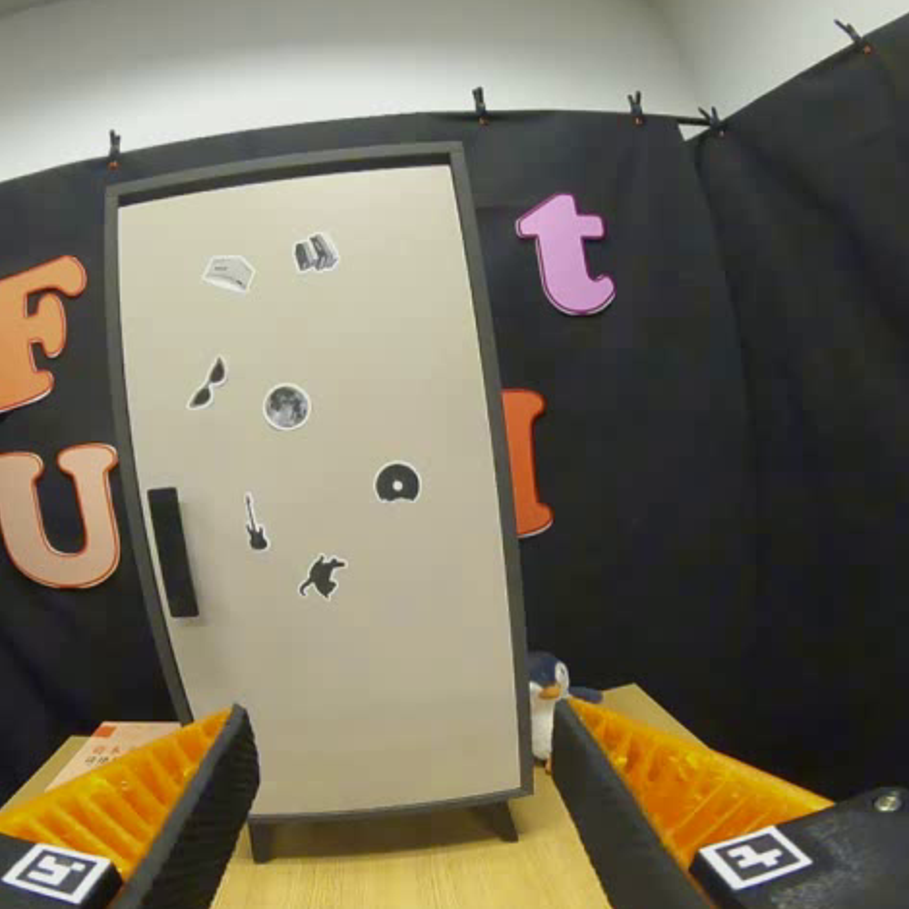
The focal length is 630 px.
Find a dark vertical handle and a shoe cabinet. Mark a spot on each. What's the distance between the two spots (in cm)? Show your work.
Dark vertical handle: pixel (173, 552), depth ≈ 57.0 cm
Shoe cabinet: pixel (322, 484), depth ≈ 59.1 cm
Gap in the image plane ≈ 16.0 cm
Depth gap = 59.1 − 57.0 = 2.1 cm
Straight-line distance = √(gap in the image plane² + depth gap²) = √(16.0² + 2.1²) = 16.1 cm
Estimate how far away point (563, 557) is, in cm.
119.0
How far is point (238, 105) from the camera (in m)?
1.313
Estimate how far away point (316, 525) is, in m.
0.592
